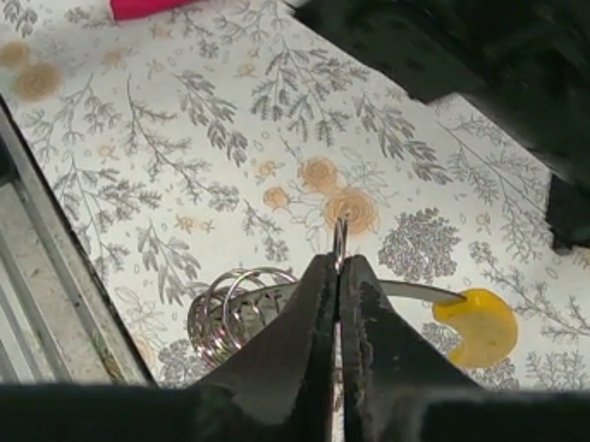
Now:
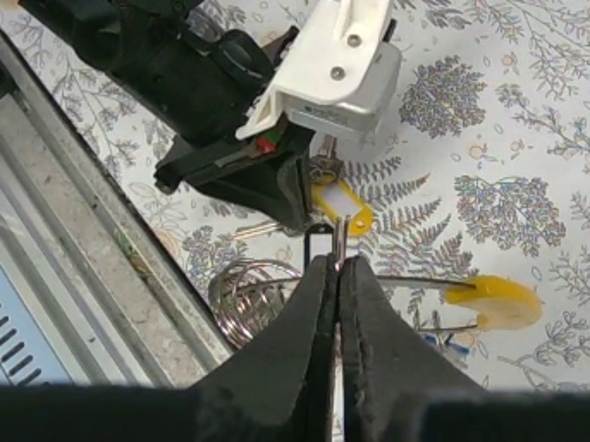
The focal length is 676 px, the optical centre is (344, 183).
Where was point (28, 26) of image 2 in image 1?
[40, 121]
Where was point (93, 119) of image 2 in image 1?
[89, 219]
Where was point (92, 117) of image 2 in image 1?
[88, 218]
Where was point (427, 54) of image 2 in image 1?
[410, 203]
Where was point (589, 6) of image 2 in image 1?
hidden
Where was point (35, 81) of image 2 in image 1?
[38, 175]
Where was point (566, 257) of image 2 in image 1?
hidden
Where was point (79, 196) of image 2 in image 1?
[64, 294]
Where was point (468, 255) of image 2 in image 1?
hidden
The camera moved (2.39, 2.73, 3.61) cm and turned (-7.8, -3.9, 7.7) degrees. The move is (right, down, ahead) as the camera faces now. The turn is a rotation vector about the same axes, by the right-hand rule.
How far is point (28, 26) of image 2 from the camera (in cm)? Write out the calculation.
Match in image 1: (40, 121)
Lens distortion: small
With the camera's turn undone = (40, 121) rotated by (7.8, 3.9, -7.7) degrees = (77, 68)
Parallax in x = 77 − 28 = 49 px
Pixels from centre = 77 − 344 = -267 px
Depth = (focal length × move right − pixels from centre × move ahead) ÷ parallax = (676 × 2.39 − (-267) × 3.61) ÷ 49 = (1615.64 − (-963.87)) ÷ 49 = 2579.51 ÷ 49 = 52.6 cm
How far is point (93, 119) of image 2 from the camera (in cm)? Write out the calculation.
Match in image 1: (89, 219)
Lens distortion: small
With the camera's turn undone = (89, 219) rotated by (7.8, 3.9, -7.7) degrees = (141, 157)
Parallax in x = 141 − 93 = 48 px
Pixels from centre = 141 − 344 = -203 px
Depth = (focal length × move right − pixels from centre × move ahead) ÷ parallax = (676 × 2.39 − (-203) × 3.61) ÷ 48 = (1615.64 − (-732.83)) ÷ 48 = 2348.47 ÷ 48 = 48.9 cm
